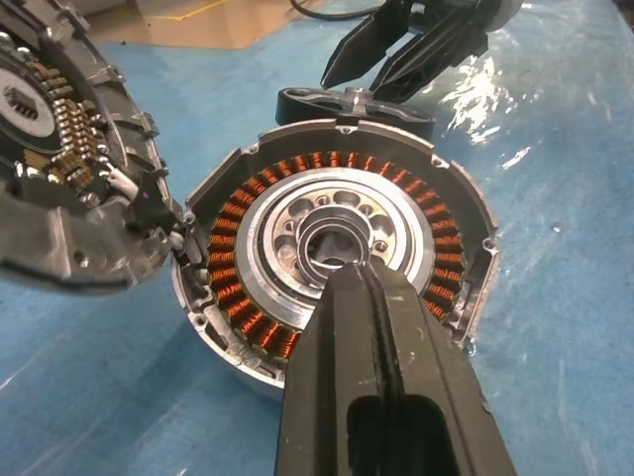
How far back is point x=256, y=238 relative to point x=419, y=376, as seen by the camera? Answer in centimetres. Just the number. 6.7
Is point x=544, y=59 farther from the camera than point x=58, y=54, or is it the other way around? point x=544, y=59
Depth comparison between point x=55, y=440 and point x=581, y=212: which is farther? point x=581, y=212
